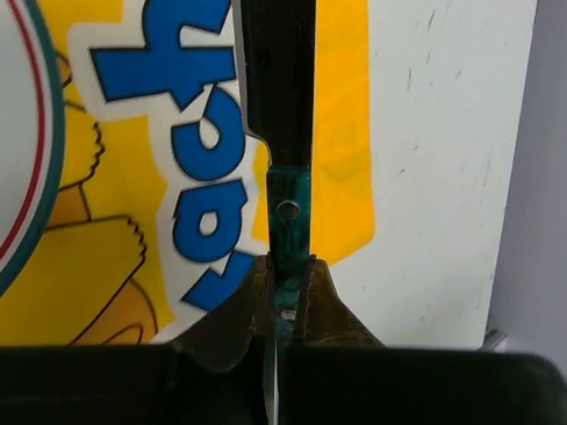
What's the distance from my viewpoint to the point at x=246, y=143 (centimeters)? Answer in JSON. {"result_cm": 24.6}
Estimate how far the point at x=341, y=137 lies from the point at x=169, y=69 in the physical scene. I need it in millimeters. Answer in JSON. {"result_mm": 121}
